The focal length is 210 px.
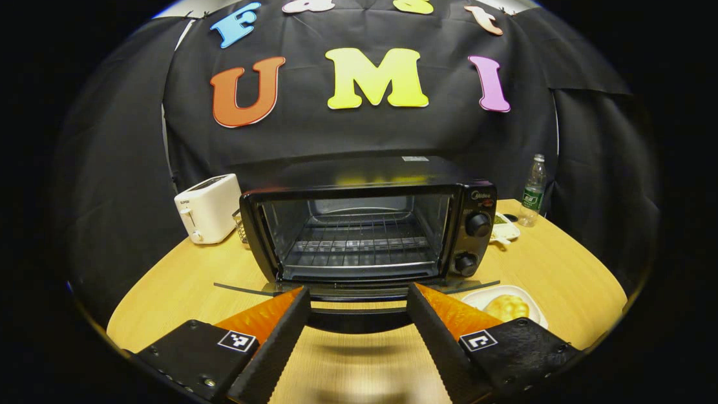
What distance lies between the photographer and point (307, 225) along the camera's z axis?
390 millimetres

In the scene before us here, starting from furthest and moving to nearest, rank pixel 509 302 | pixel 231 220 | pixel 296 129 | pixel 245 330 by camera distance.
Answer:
pixel 296 129, pixel 231 220, pixel 509 302, pixel 245 330

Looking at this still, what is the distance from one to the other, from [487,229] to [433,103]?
525 millimetres

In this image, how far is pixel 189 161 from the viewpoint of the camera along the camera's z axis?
0.561 m

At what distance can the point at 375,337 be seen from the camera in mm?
202

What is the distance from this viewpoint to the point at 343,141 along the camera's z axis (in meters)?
0.578

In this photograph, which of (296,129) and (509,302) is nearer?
(509,302)

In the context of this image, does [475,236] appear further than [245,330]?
Yes

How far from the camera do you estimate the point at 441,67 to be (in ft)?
1.695

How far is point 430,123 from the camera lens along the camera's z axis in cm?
56.9

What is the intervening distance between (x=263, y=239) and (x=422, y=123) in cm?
56.0

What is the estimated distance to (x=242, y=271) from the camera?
0.327 metres

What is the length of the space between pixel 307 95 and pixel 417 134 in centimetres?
36.3

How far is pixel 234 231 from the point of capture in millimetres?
465

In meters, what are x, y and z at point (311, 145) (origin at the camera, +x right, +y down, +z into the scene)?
(-0.141, -0.188, 0.576)

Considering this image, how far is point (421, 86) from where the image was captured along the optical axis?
1.764 ft

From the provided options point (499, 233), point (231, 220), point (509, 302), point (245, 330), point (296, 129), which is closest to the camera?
point (245, 330)

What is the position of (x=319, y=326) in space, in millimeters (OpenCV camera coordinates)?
(-31, 110, 131)

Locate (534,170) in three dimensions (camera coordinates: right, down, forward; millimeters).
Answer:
(414, -87, 352)

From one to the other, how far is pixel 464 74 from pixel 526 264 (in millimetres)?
686

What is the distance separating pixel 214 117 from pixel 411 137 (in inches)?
26.30

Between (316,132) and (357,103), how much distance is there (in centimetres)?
15.5
